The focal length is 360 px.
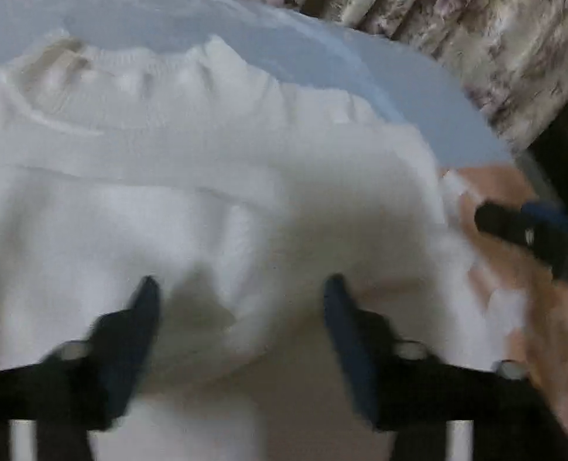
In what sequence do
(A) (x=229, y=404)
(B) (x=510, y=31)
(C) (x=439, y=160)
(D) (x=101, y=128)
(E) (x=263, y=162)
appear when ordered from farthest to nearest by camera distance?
(B) (x=510, y=31), (C) (x=439, y=160), (E) (x=263, y=162), (D) (x=101, y=128), (A) (x=229, y=404)

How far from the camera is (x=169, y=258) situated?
156 millimetres

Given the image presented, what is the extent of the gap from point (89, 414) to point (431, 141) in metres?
0.38

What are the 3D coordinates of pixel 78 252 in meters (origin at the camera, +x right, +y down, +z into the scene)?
(-0.090, 0.012, 0.141)

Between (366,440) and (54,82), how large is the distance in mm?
278

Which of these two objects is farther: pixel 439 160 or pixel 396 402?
pixel 439 160

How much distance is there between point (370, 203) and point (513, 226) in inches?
3.86

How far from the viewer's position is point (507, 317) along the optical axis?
27.6 centimetres

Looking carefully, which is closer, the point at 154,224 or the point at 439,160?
the point at 154,224

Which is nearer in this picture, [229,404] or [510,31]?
[229,404]

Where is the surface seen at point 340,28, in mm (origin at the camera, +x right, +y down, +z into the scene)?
(78, -250, 399)

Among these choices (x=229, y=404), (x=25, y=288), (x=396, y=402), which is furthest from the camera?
(x=229, y=404)

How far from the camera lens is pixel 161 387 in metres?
0.14

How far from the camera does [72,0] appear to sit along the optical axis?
0.757ft

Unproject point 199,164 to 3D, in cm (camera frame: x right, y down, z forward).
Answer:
(-4.8, -3.8, 20.0)

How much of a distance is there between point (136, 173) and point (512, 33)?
78.5 centimetres

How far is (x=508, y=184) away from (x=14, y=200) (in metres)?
0.51

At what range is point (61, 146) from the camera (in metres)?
0.17

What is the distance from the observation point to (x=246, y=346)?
0.537ft

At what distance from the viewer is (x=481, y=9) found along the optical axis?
591 mm

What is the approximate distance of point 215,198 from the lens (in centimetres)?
18.2

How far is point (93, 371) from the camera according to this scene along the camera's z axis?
70 mm

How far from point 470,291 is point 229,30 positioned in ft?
1.01
